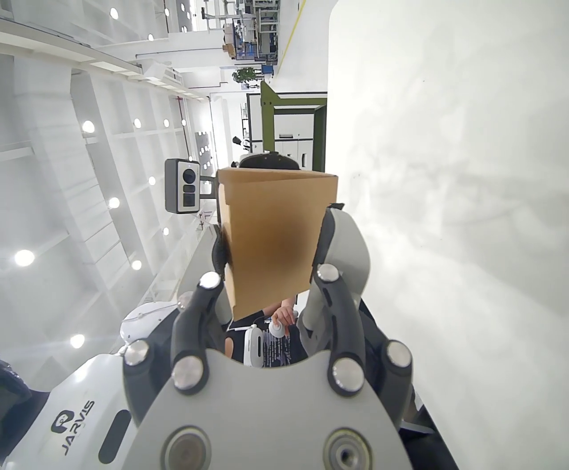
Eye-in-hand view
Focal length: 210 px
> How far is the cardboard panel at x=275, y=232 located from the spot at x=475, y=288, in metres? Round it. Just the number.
0.2
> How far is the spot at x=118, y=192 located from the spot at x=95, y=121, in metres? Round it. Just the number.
1.2
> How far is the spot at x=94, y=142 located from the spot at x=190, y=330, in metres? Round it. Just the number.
4.5
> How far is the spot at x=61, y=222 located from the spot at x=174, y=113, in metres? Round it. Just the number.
3.1
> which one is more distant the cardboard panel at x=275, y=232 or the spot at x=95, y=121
spot at x=95, y=121
